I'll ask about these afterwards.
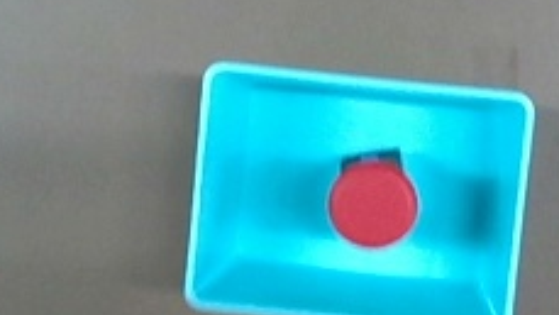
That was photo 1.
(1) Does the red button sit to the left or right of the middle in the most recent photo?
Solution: right
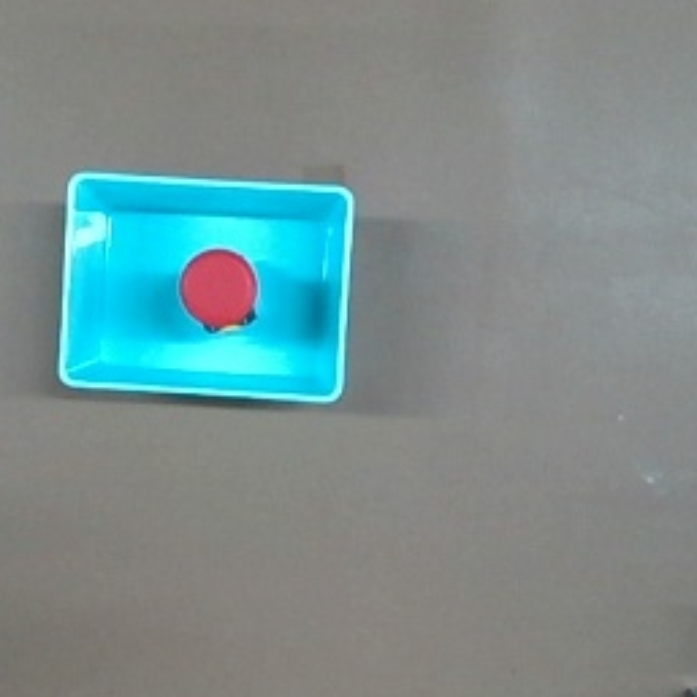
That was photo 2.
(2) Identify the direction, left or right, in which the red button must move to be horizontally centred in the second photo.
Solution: right
